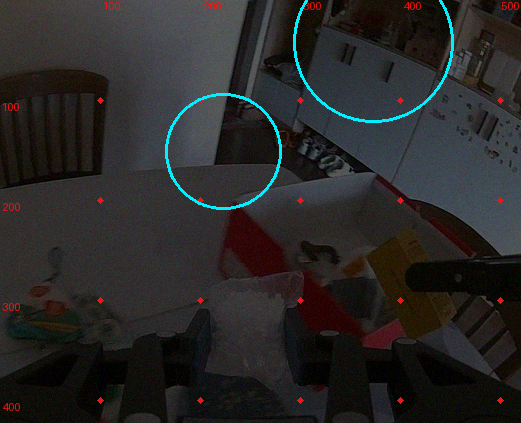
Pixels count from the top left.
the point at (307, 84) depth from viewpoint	2.63 m.
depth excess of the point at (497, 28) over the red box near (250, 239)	1.25 m.
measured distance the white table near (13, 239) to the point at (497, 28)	2.50 m.
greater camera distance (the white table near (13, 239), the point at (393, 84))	The point at (393, 84).
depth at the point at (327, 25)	2.36 m.
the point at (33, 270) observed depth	0.37 m.
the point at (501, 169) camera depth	1.58 m.
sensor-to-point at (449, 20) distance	1.89 m.
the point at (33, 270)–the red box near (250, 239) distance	0.27 m.
